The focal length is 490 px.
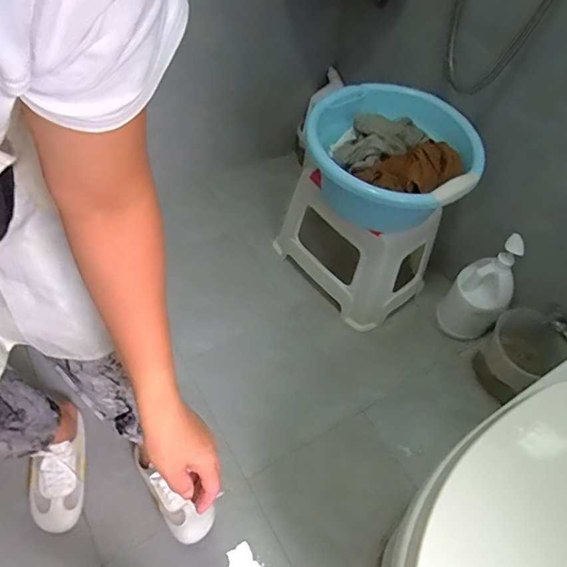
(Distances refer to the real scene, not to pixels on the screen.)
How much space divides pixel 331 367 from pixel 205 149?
0.671m

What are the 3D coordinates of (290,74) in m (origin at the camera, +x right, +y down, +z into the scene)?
(0.021, -0.620, 1.446)

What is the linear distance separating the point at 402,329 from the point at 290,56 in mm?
838

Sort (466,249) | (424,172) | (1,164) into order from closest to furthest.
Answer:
(1,164)
(424,172)
(466,249)

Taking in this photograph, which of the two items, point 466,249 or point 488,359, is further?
point 466,249

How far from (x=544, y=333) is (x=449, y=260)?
372 millimetres

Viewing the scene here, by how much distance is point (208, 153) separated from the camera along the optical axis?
52.67 inches

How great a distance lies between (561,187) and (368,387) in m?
0.594

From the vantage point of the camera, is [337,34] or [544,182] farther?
[337,34]

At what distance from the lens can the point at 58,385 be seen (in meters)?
1.065

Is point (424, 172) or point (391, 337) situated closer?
point (424, 172)

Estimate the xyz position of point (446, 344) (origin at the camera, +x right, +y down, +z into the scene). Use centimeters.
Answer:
(40.9, 15.3, 122.5)

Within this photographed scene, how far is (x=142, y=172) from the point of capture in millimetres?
376

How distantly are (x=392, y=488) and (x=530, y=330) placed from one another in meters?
0.462

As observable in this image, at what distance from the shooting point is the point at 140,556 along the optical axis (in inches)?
36.98

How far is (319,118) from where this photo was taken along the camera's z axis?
0.964m

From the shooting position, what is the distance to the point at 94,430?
1047 mm

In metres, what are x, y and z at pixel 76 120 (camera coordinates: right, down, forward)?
(-0.116, -0.092, 0.274)

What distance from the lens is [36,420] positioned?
2.654 ft

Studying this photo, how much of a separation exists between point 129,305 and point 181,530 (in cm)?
63.0

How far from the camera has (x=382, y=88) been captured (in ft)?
3.597

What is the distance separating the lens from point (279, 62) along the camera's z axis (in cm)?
140.9

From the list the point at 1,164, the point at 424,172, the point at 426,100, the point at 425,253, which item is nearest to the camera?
the point at 1,164
